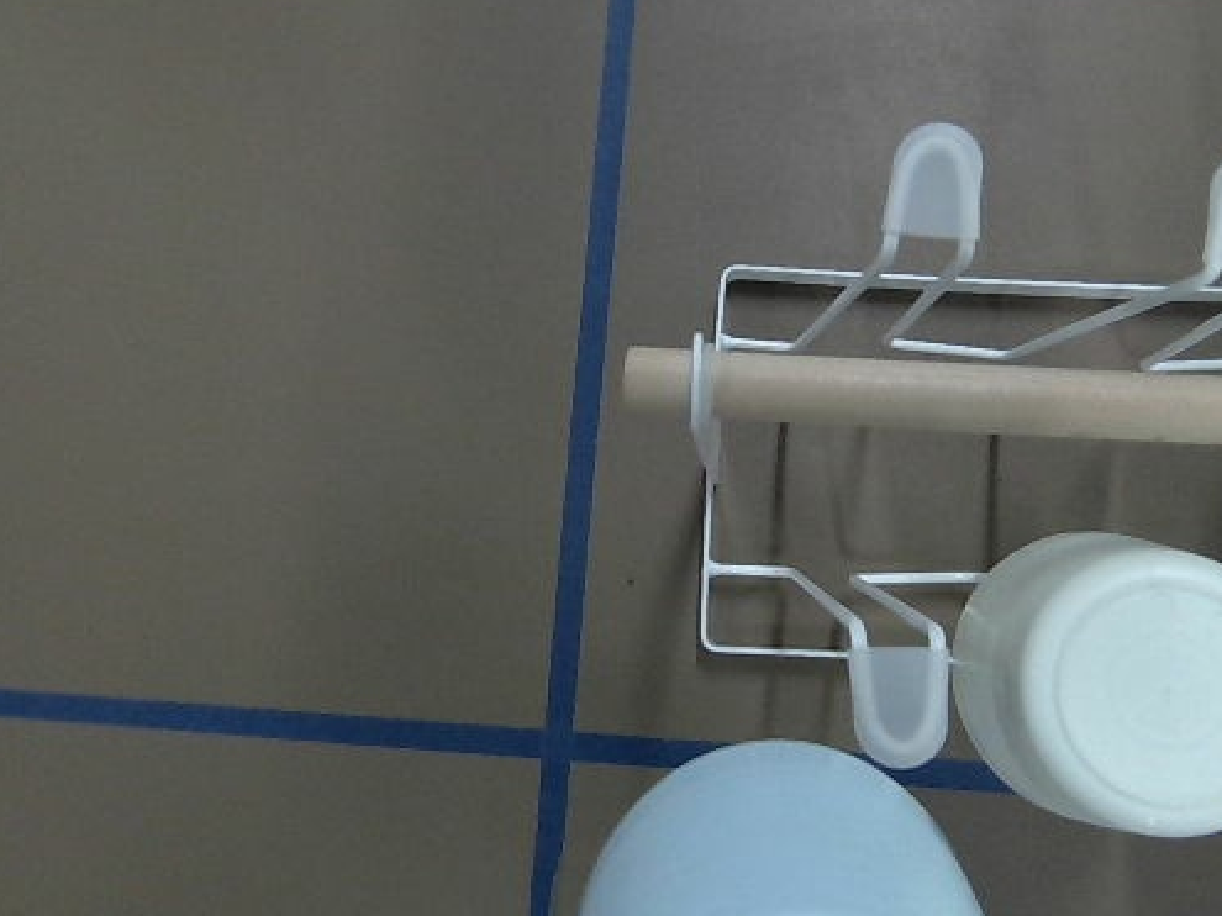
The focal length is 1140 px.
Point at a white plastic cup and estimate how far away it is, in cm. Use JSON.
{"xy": [1131, 687], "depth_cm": 23.1}
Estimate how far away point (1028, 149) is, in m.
0.407
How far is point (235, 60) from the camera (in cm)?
42.6
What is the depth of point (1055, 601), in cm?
23.8
